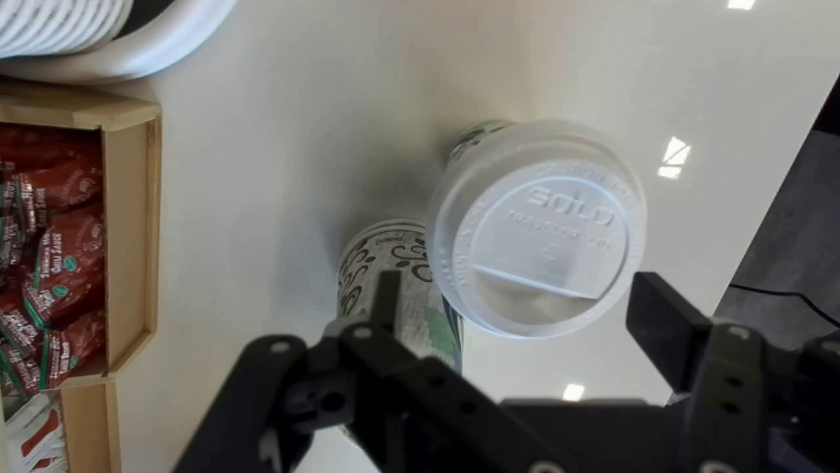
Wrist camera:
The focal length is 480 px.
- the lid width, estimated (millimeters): 83
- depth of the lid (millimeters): 180
